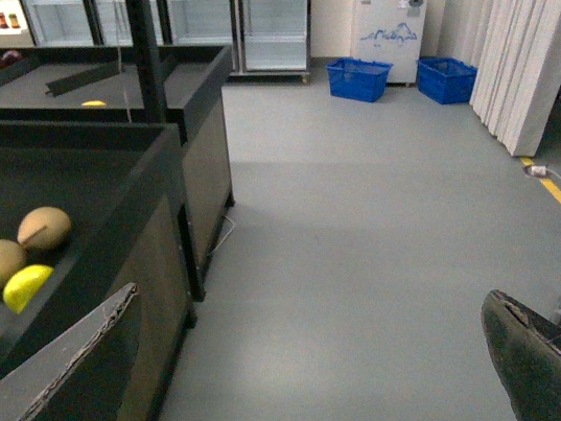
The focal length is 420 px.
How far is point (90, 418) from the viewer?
7.7cm

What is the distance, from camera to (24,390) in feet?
0.214

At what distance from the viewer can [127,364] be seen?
0.091m

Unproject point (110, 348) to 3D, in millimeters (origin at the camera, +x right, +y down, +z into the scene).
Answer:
(-34, 27, 82)

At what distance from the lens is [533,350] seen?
0.082 m

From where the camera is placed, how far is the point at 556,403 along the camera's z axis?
0.078 m

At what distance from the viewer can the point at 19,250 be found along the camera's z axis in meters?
0.702

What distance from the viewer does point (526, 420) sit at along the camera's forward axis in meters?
0.086

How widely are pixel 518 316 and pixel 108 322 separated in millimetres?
85

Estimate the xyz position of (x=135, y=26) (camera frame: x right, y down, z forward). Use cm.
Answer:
(-35.8, -45.4, 101.5)

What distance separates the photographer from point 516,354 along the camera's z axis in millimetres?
87

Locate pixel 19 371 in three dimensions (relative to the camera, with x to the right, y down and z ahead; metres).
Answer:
(-0.043, 0.027, 0.068)

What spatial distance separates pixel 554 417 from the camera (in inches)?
3.07
